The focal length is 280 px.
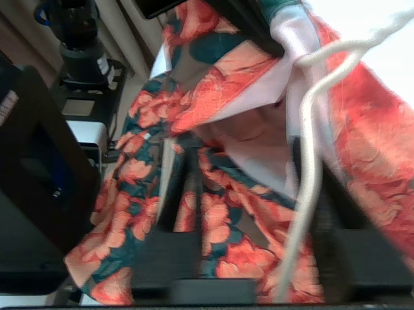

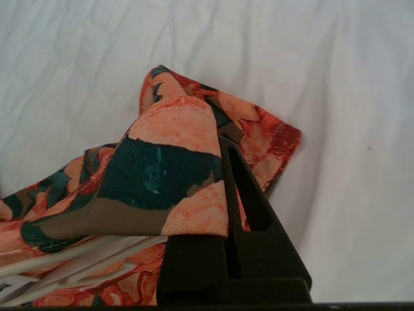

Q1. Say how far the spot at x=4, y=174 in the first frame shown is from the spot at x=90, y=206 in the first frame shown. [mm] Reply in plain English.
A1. The direct distance between the spot at x=4, y=174 in the first frame shown and the spot at x=90, y=206 in the first frame shown works out to 209 mm.

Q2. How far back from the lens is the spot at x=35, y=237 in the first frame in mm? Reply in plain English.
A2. Seen from the camera, the spot at x=35, y=237 in the first frame lies at a depth of 352 mm.

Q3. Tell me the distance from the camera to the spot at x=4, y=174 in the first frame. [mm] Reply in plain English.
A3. The scene depth at the spot at x=4, y=174 in the first frame is 286 mm.

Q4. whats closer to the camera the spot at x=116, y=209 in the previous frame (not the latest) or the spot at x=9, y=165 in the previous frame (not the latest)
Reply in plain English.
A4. Looking at the spot at x=116, y=209 in the previous frame (not the latest) and the spot at x=9, y=165 in the previous frame (not the latest), what sits nearer the lens is the spot at x=9, y=165 in the previous frame (not the latest).

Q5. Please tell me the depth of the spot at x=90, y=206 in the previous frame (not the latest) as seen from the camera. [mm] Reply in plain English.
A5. As far as I can tell, the spot at x=90, y=206 in the previous frame (not the latest) is 484 mm from the camera.

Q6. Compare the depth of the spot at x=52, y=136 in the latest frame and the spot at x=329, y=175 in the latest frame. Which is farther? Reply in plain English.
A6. Comparing how far the spot at x=52, y=136 in the latest frame and the spot at x=329, y=175 in the latest frame are from the camera, the farther is the spot at x=52, y=136 in the latest frame.

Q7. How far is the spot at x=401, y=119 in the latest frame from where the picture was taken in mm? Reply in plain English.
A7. Looking through the camera, the spot at x=401, y=119 in the latest frame is about 197 mm away.

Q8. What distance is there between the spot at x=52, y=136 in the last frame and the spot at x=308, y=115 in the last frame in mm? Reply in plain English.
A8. As the crow flies, the spot at x=52, y=136 in the last frame to the spot at x=308, y=115 in the last frame is 328 mm.

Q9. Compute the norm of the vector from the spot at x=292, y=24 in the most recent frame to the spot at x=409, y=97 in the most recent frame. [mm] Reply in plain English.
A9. Straight-line distance, the spot at x=292, y=24 in the most recent frame to the spot at x=409, y=97 in the most recent frame: 116 mm.

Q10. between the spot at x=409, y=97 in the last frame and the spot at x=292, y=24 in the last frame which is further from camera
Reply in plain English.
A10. Of the spot at x=409, y=97 in the last frame and the spot at x=292, y=24 in the last frame, the one sitting further away is the spot at x=292, y=24 in the last frame.

